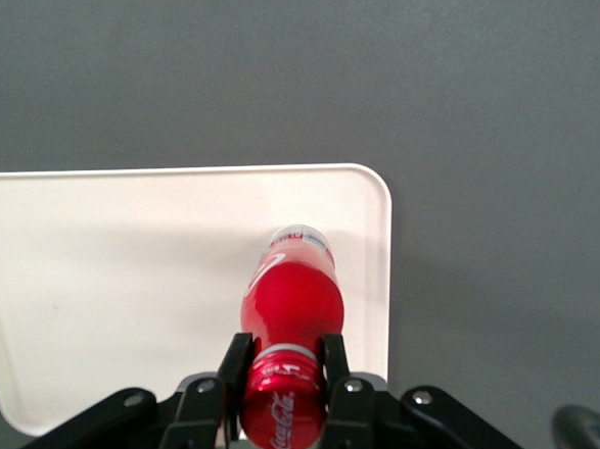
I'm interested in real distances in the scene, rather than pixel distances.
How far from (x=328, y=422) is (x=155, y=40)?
0.991 feet

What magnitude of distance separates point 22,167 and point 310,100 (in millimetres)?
246

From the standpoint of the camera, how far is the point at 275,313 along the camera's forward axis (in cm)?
16.1

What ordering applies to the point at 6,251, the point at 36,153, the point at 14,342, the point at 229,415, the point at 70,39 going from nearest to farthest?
the point at 229,415 < the point at 70,39 < the point at 36,153 < the point at 6,251 < the point at 14,342

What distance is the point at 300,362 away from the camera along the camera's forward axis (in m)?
0.126

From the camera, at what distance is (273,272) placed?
0.609ft

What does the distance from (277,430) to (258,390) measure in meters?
0.014

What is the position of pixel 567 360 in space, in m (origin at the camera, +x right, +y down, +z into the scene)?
(0.244, 0.124, 0.351)

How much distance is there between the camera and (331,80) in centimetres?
29.8

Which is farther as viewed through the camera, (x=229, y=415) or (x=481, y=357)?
(x=481, y=357)

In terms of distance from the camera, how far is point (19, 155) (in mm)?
328

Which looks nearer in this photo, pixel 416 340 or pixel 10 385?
pixel 416 340

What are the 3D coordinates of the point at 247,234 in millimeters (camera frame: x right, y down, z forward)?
(-44, 8, 335)

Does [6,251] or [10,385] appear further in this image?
[10,385]

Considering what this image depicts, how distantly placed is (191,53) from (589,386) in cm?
45.2

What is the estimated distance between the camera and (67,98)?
0.313m

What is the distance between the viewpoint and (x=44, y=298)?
1.189 ft

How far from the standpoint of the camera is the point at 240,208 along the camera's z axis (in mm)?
329

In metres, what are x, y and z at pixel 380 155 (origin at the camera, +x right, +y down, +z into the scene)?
(0.064, -0.055, 0.312)

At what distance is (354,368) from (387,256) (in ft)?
0.372

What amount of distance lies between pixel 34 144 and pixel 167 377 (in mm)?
236

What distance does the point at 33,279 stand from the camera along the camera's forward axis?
0.358m

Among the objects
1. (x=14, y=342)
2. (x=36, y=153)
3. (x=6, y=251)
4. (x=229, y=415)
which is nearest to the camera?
(x=229, y=415)
